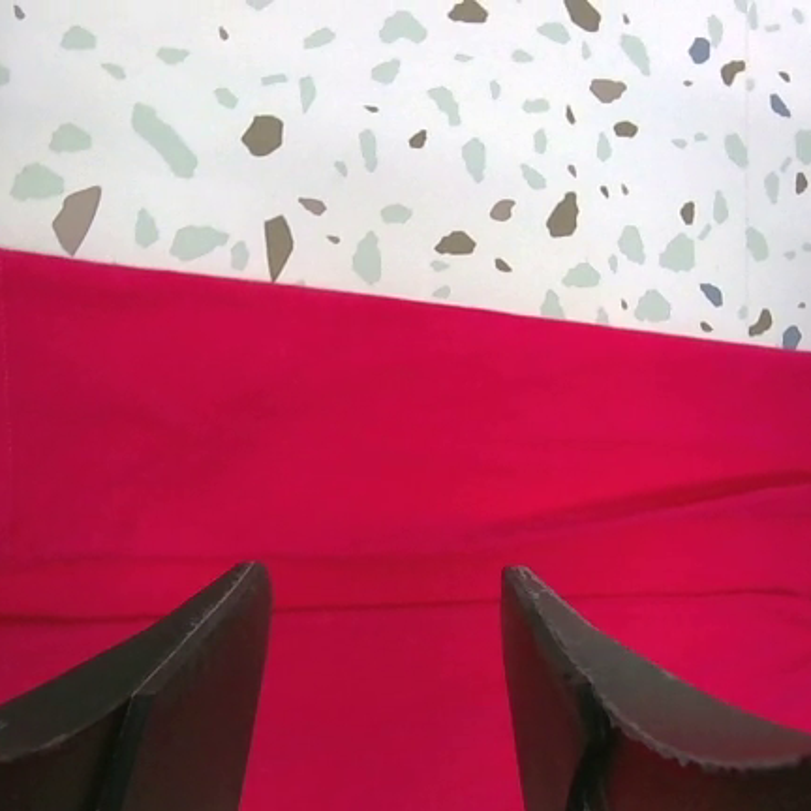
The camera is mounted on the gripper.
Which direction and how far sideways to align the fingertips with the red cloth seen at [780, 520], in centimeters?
19.5 to the right
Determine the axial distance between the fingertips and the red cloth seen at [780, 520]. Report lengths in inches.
5.7
